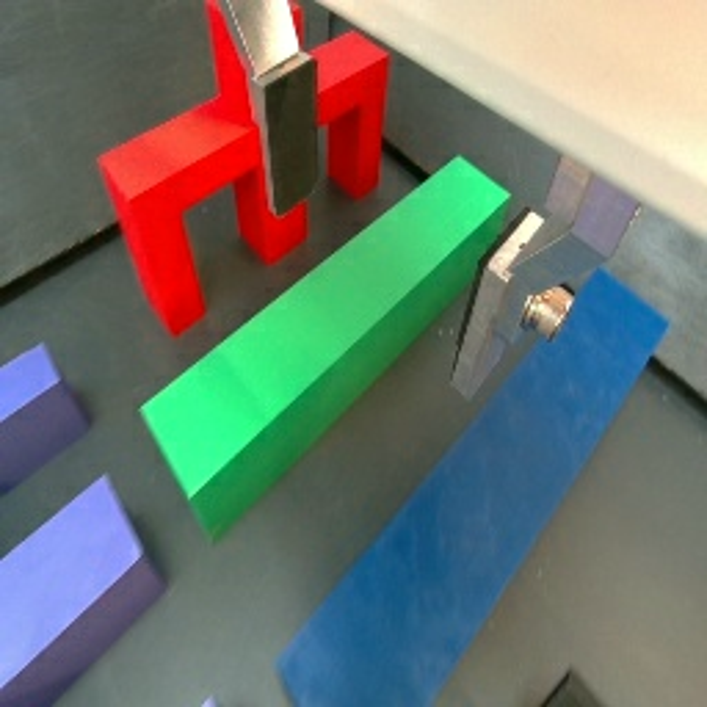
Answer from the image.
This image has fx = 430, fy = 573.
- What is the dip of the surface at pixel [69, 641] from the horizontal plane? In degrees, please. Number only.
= 88
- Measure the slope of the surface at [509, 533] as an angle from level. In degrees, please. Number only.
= 0
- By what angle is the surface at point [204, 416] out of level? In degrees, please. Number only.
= 1
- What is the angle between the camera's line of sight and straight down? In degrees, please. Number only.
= 38
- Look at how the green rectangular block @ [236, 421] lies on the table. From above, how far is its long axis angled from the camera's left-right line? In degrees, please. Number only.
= 43
